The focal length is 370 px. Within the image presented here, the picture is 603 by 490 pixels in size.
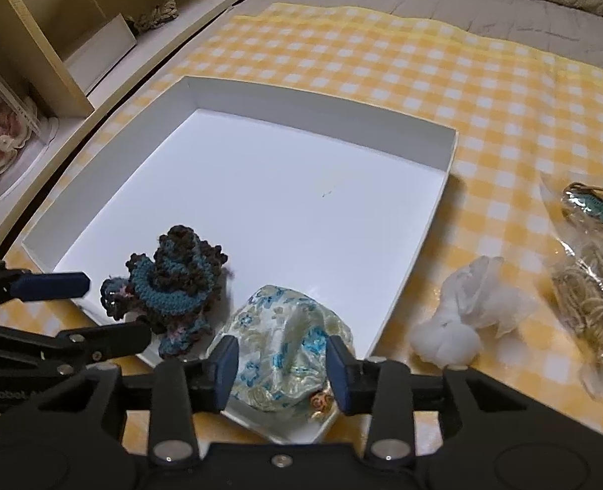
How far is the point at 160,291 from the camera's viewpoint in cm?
23.1

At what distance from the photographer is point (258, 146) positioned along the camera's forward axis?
366 millimetres

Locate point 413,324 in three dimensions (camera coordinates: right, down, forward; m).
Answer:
(0.077, 0.054, 0.244)

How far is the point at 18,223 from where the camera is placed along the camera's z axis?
0.414m

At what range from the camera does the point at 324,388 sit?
7.71 inches

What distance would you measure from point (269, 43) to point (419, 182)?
0.339 meters

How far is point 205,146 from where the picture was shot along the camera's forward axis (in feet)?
1.255

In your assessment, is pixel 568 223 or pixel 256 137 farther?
pixel 256 137

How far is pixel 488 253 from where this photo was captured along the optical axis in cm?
26.2

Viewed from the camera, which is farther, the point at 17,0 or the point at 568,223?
the point at 17,0

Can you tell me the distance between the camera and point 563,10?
465 mm

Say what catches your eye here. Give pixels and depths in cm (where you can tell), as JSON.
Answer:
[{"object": "floral brocade pouch", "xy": [282, 350], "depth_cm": 19.7}, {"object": "white shallow box", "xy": [442, 165]}, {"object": "wooden shelf", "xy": [43, 35]}]

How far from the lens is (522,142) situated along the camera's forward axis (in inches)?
12.52

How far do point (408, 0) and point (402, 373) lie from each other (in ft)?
2.150

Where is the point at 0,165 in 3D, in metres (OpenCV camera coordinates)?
(-0.430, -0.117, 0.396)

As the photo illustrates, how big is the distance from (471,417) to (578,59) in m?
0.566

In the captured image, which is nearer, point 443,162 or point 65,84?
point 443,162

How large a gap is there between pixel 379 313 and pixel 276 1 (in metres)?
0.623
